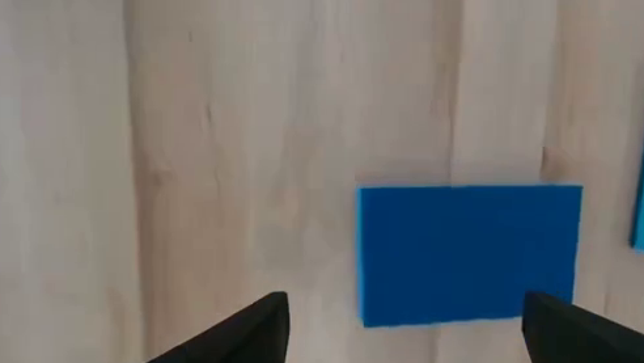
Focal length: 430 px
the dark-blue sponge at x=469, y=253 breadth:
6.4 cm
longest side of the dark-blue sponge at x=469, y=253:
10.7 cm
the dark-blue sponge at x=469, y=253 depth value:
19.8 cm
